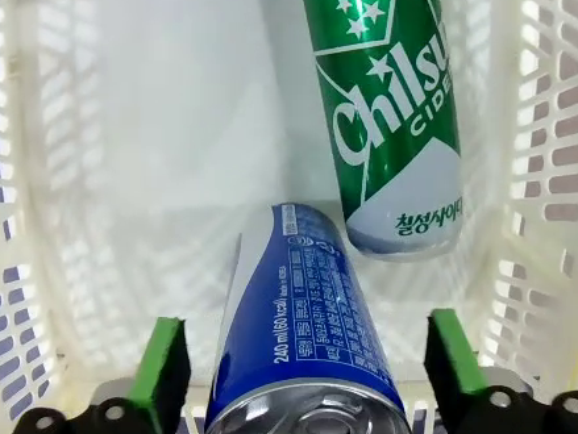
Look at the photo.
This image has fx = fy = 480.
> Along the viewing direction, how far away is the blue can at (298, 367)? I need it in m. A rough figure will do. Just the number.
0.10
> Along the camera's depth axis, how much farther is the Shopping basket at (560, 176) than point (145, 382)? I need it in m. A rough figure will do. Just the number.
0.05
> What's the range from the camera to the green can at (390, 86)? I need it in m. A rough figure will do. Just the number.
0.14
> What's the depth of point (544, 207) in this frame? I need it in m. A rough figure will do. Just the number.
0.18
